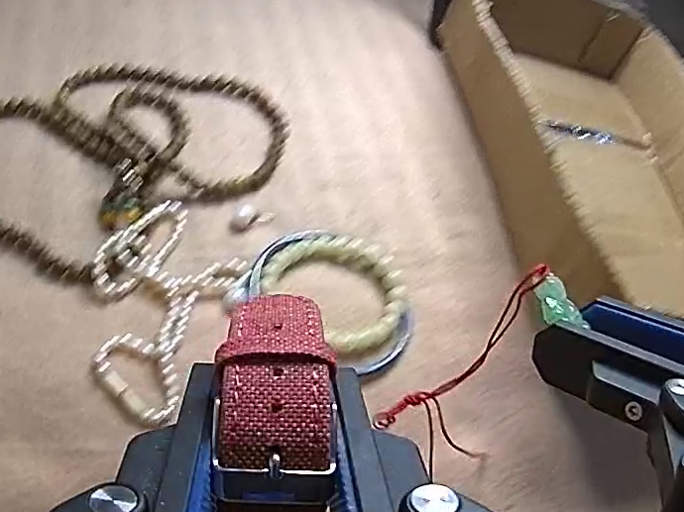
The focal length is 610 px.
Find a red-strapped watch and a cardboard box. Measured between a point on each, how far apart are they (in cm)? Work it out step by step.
Red-strapped watch: pixel (274, 473), depth ≈ 8.9 cm
Cardboard box: pixel (621, 174), depth ≈ 34.8 cm
Offset across the image ≈ 23.9 cm
Depth offset = 34.8 − 8.9 = 25.9 cm
Straight-line distance = √(offset across the image² + depth offset²) = √(23.9² + 25.9²) = 35.2 cm
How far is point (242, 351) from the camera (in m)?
0.10
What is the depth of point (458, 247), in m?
0.29
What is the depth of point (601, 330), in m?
0.16
